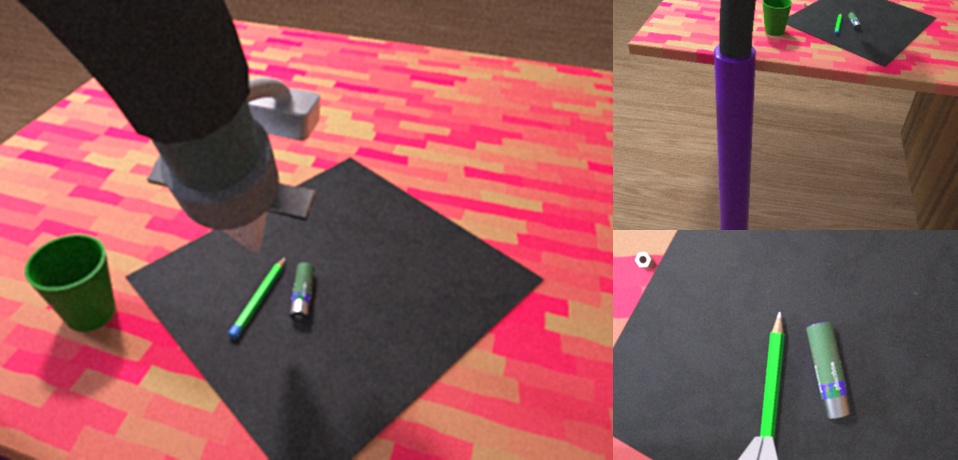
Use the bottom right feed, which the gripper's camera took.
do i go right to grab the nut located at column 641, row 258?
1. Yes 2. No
2
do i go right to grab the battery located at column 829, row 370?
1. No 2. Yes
2
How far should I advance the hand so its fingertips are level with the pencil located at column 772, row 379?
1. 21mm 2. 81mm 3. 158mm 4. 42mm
2
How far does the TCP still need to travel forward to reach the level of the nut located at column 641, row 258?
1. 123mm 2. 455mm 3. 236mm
1
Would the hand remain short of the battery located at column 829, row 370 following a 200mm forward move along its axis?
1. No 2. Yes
1
